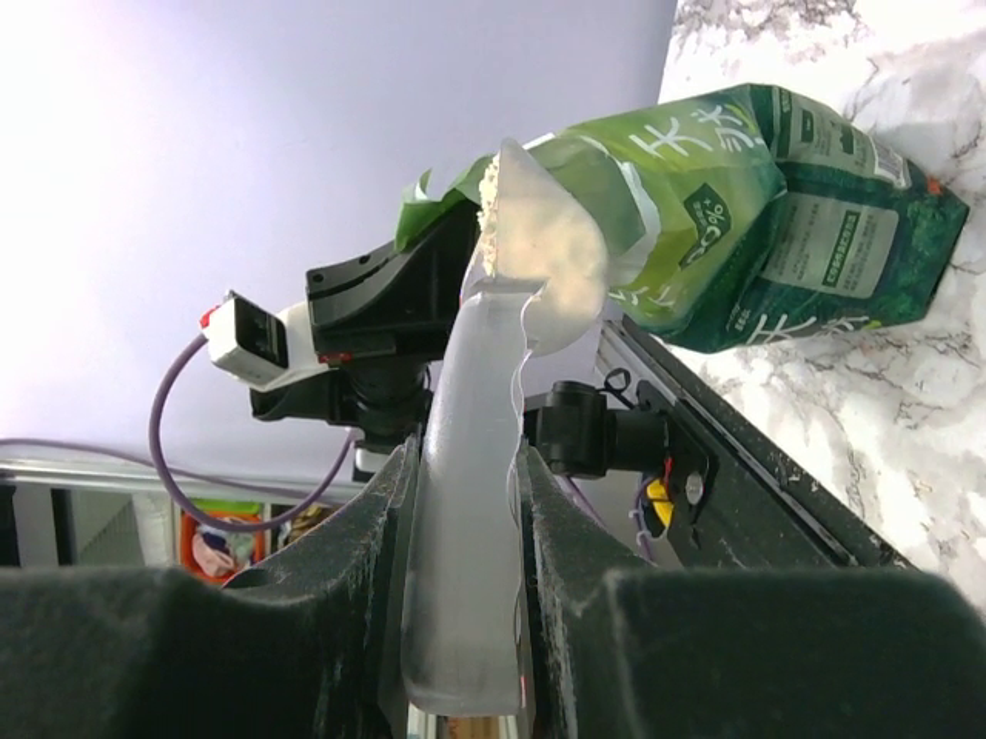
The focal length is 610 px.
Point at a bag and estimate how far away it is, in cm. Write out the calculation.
Position in the image: (758, 222)
Edge pixels: (734, 86), (772, 341)
Span in the image = sqrt((772 - 734)**2 + (341 - 86)**2) = 258 px
Actual span ~ 13.7 cm
Distance from the camera = focal length * actual span / span in the image = 610 * 13.7 / 258 = 32.4 cm
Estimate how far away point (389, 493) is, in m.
0.106
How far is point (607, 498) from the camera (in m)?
0.778
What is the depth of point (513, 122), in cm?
76.7
